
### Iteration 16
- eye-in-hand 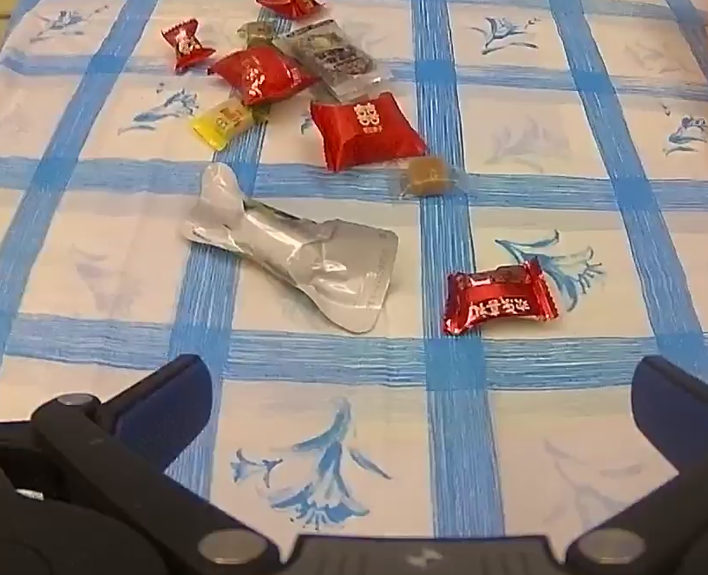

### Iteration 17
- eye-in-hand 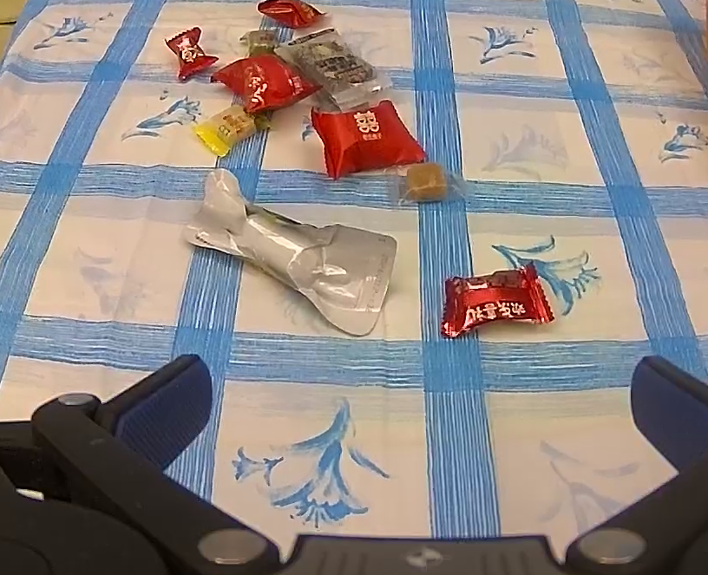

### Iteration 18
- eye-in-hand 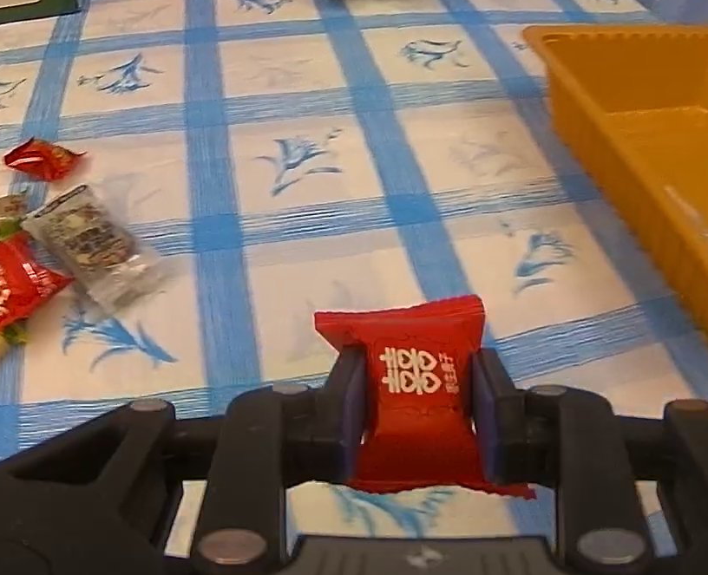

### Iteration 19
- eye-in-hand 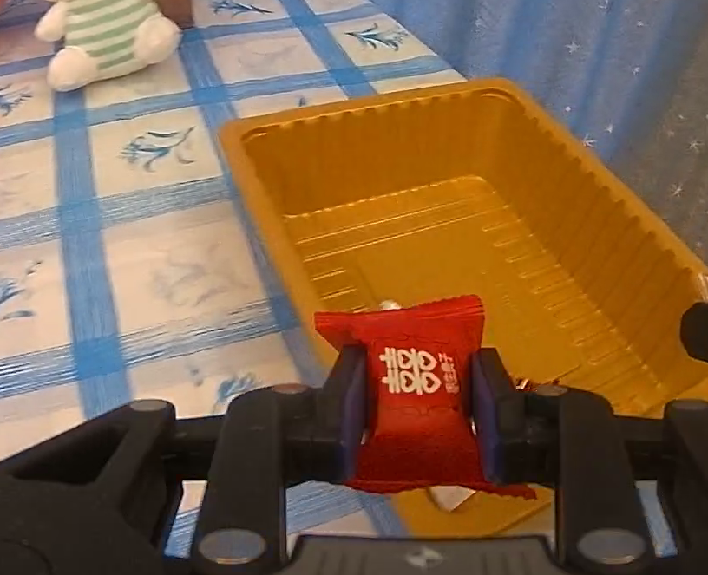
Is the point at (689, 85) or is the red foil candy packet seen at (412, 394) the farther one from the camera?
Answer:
The point at (689, 85).
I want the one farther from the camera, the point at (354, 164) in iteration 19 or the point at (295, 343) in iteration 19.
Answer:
The point at (354, 164) in iteration 19.
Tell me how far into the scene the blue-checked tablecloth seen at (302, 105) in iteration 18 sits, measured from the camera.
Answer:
435 millimetres.
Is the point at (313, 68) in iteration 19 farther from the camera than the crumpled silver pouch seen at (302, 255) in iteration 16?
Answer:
Yes.
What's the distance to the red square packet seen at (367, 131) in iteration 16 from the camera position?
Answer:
354 millimetres.
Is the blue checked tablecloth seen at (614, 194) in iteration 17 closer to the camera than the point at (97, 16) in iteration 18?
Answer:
Yes.
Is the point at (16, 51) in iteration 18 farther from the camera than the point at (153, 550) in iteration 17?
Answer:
Yes.
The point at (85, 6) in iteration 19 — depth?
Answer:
449 millimetres.
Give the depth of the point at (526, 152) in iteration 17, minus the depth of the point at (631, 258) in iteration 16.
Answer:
60 millimetres.
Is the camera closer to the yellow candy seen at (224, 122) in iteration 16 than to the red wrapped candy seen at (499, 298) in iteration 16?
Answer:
No.
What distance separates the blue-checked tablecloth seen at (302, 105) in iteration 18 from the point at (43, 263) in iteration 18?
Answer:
210 millimetres.
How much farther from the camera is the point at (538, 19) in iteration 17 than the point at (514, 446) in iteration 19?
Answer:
390 millimetres.
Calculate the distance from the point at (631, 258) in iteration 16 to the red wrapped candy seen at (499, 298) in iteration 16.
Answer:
90 millimetres.
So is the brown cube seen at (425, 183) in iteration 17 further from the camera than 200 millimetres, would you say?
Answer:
Yes.
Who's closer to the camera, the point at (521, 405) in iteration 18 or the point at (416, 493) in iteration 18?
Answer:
The point at (521, 405) in iteration 18.
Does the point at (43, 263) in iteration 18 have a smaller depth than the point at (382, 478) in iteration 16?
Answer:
No.
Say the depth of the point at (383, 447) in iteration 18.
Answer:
138 millimetres.
